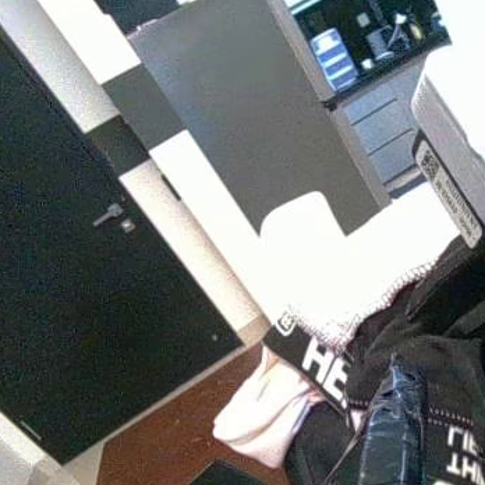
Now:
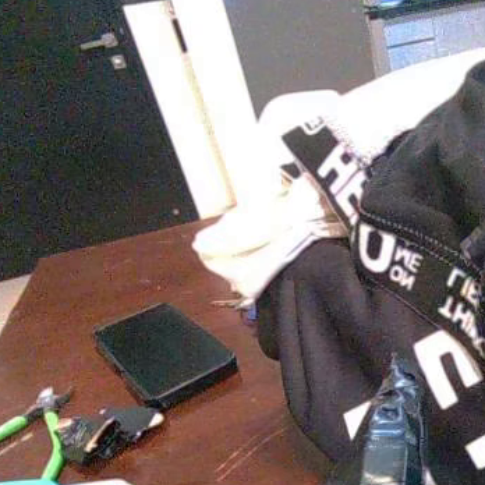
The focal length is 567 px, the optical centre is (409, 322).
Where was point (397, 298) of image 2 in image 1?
hidden
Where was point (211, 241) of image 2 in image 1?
[227, 426]
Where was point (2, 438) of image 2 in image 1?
out of view
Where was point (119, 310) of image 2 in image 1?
[179, 478]
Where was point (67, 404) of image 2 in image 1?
out of view
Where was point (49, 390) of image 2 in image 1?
out of view
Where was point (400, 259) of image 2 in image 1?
hidden
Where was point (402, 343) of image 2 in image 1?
out of view
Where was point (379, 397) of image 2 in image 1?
on the gripper
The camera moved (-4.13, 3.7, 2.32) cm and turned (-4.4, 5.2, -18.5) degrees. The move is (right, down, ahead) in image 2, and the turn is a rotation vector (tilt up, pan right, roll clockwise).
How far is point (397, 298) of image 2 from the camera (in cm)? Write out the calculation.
In image 1: hidden, so can't triangulate
Depth by eye ≈ 23.3 cm
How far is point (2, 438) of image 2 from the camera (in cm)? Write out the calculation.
In image 1: out of view, so can't triangulate
Depth by eye ≈ 37.8 cm
